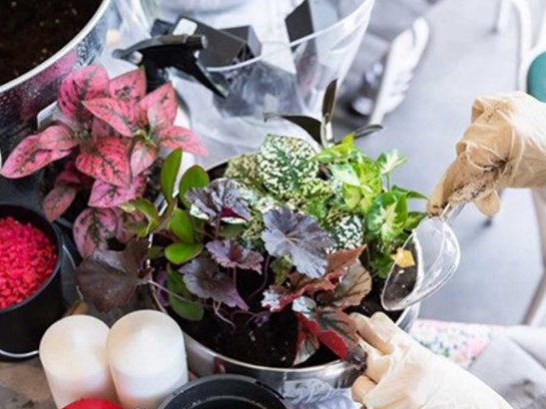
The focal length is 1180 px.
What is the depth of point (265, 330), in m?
1.084
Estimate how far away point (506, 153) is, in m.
1.146
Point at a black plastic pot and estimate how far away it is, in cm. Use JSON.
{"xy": [239, 401], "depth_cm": 102.4}
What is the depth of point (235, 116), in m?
1.352
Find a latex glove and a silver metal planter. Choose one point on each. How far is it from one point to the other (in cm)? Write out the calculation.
Latex glove: at (535, 152), depth ≈ 116.3 cm
Silver metal planter: at (284, 377), depth ≈ 103.9 cm
Difference across the image ≈ 32.2 cm
Depth difference = 116.3 - 103.9 = 12.4 cm
Distance = sqrt(difference across the image^2 + depth difference^2) = sqrt(32.2^2 + 12.4^2) = 34.5 cm
